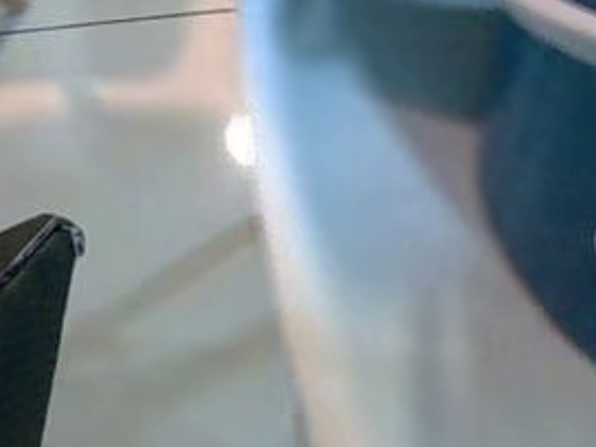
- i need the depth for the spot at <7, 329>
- 87 mm.
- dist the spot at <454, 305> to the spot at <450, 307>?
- 2 mm.
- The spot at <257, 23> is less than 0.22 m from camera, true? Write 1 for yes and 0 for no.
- 0
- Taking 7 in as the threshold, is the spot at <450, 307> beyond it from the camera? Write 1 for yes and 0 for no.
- 1
